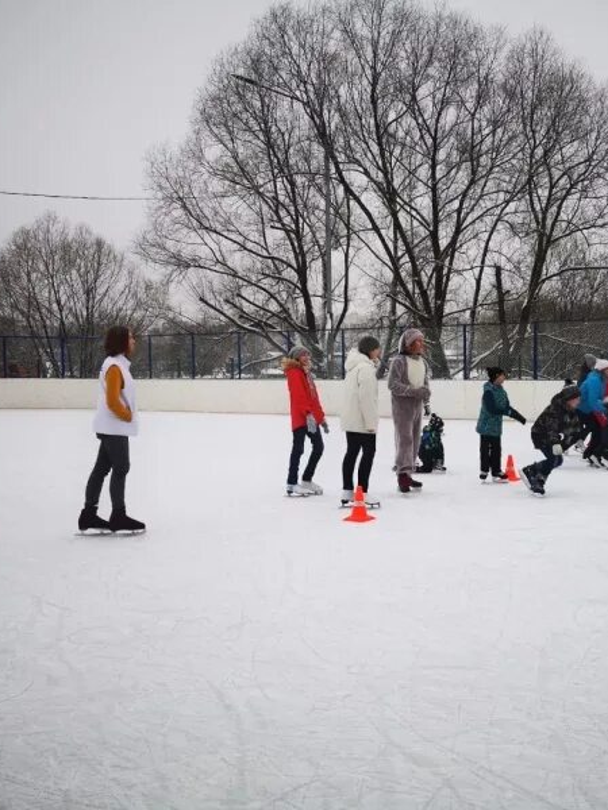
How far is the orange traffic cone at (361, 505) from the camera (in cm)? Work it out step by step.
Opposite edges: (359, 485), (359, 523)
Physical size ≈ 31.8 cm
Apparent size = 523 − 485 = 38 px
Focal length ≈ 840 px
Depth = focal length × physical size / apparent size = 840 × 31.8 / 38 = 702.9 cm
